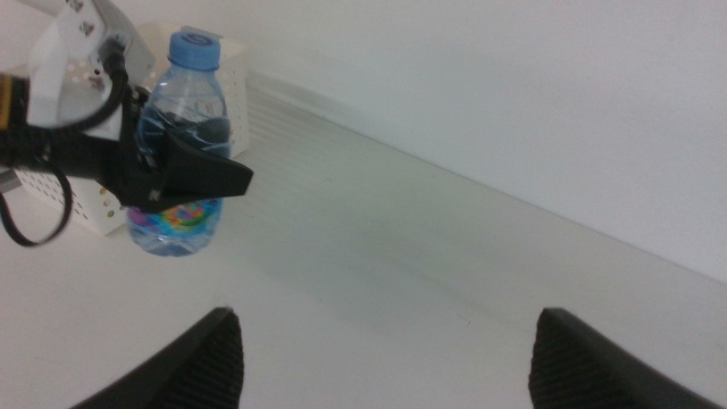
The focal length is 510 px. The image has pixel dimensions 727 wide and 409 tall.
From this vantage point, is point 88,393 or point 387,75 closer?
point 88,393

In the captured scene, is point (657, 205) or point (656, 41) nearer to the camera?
point (656, 41)

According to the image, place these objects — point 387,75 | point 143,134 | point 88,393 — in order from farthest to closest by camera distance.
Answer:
point 387,75 > point 88,393 > point 143,134

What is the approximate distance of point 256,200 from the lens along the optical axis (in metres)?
0.663

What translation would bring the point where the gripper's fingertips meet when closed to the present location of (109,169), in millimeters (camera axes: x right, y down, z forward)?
(-166, -54, 207)

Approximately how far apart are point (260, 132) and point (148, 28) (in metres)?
0.208

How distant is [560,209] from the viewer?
2.070 ft

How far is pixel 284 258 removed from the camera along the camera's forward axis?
0.578m

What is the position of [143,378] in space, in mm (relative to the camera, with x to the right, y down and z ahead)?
(-35, 28, 83)

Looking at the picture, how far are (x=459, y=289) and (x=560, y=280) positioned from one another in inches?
4.36

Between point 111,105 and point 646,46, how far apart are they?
0.459 meters

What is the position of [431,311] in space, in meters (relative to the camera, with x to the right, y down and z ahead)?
(0.068, 0.107, 0.517)

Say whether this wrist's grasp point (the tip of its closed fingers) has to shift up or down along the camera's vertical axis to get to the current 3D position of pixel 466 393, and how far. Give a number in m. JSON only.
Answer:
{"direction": "down", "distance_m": 0.131}

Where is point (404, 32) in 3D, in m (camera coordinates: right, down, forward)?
(0.052, -0.216, 0.644)

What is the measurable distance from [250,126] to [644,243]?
56.8cm

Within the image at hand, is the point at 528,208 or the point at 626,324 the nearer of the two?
the point at 626,324

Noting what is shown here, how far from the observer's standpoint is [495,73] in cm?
59.5

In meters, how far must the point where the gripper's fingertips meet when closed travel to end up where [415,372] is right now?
0.366

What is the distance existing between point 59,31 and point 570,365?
1.096 feet

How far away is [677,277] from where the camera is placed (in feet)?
1.821

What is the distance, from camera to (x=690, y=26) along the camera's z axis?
0.453 m

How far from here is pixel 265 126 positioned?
81.0 centimetres

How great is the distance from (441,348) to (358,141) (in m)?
0.383

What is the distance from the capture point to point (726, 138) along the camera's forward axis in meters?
0.478

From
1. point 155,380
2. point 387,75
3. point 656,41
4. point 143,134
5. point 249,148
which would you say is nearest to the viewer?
point 155,380

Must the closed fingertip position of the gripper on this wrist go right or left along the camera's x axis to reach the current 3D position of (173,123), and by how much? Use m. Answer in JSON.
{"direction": "left", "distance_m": 0.128}

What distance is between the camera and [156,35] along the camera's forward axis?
2.375 ft
